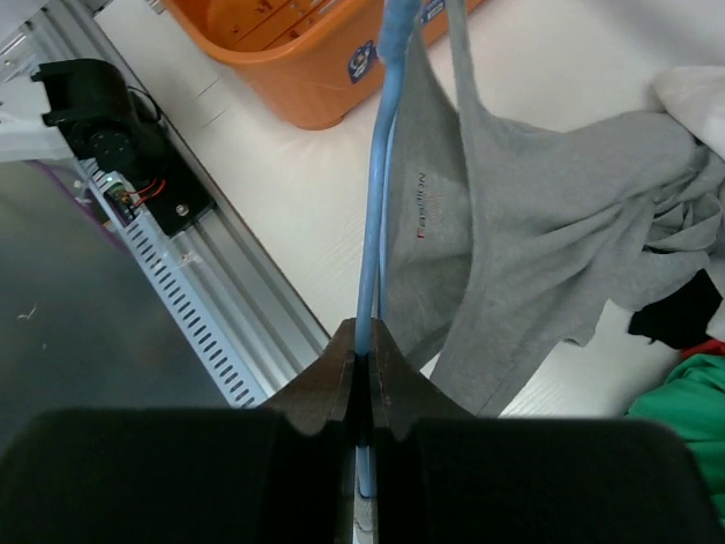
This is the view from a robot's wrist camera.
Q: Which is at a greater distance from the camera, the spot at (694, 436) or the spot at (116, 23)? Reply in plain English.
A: Between the spot at (694, 436) and the spot at (116, 23), the one lying at greater depth is the spot at (116, 23).
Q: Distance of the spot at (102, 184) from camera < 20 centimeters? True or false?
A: false
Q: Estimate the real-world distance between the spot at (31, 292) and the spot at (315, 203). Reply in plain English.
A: The estimated distance from the spot at (315, 203) to the spot at (31, 292) is 37.5 centimeters.
